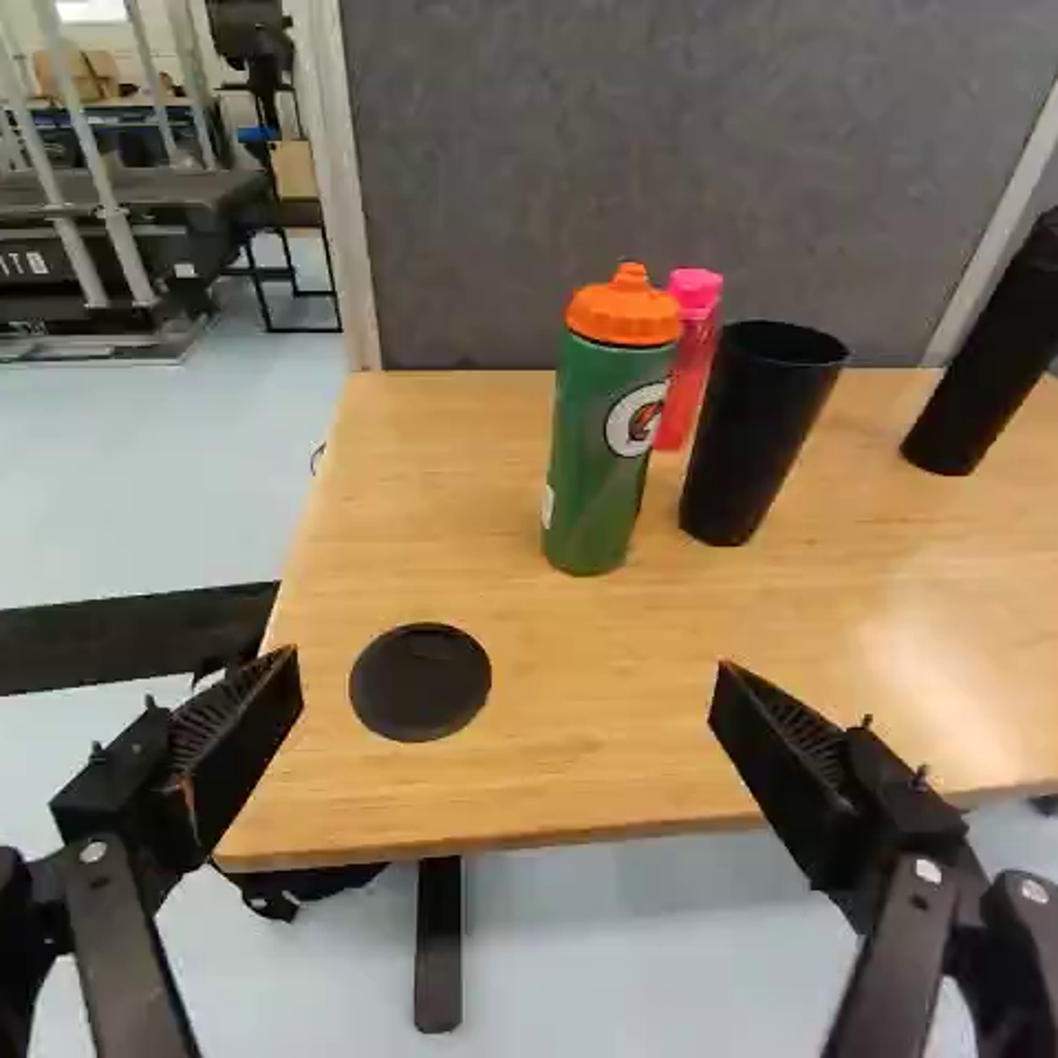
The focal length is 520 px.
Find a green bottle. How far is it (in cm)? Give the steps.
Pixel: (596, 472)
Opposite edges: (590, 573), (629, 265)
Apparent span = sqrt((629 - 590)^2 + (573 - 265)^2) = 310 px
Actual span ≈ 21.7 cm
Distance = focal length * actual span / apparent span = 520 * 21.7 / 310 = 36.4 cm
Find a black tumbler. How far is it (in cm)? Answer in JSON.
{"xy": [761, 430], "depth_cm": 38.1}
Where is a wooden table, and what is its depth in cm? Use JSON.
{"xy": [552, 772], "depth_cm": 30.4}
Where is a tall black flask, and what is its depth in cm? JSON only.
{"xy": [1015, 340], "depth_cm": 47.2}
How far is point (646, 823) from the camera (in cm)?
28.5
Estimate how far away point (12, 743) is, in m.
1.02
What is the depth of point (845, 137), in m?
0.61
